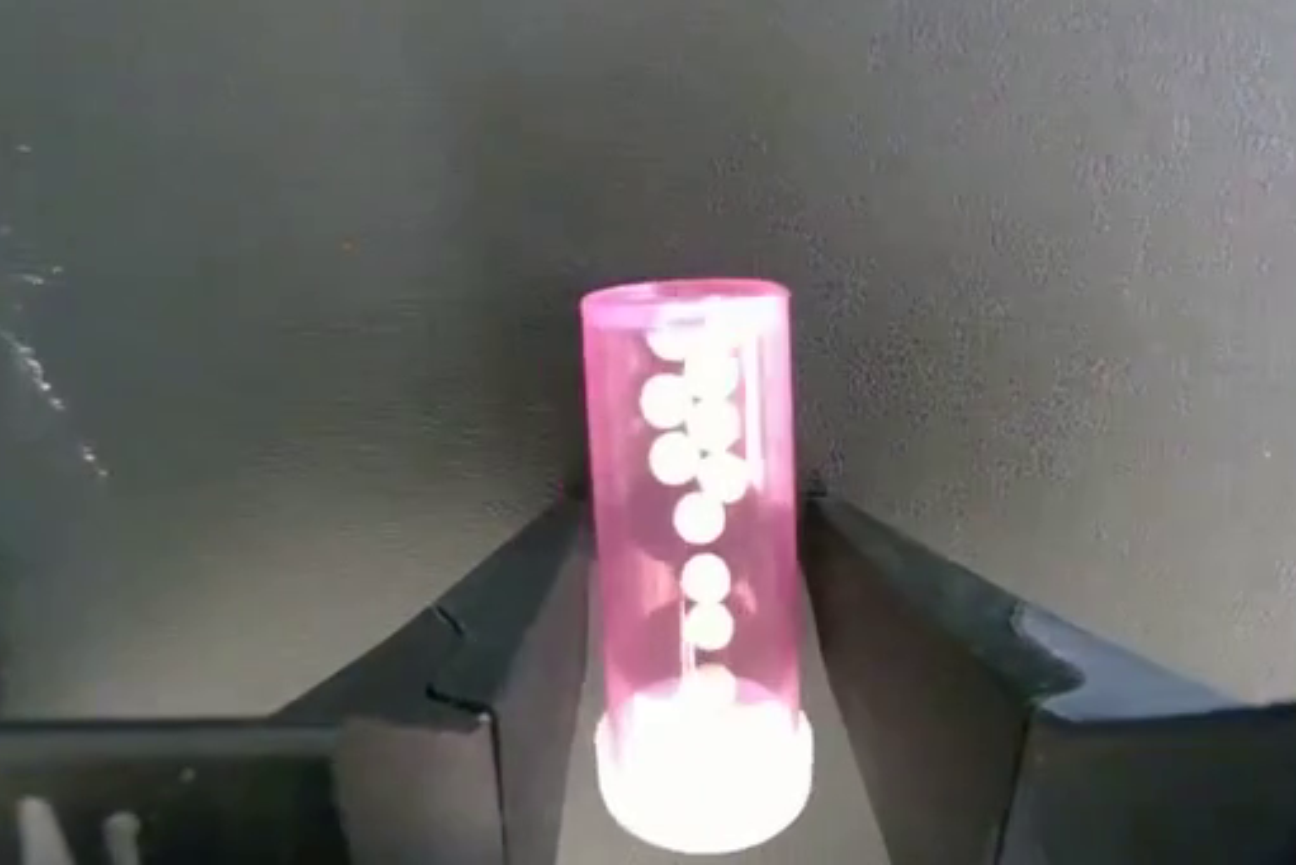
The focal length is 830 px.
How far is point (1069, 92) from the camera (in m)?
0.092
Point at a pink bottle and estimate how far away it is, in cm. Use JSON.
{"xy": [703, 741], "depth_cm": 9.4}
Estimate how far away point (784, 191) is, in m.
0.096
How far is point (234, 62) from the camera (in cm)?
9.4
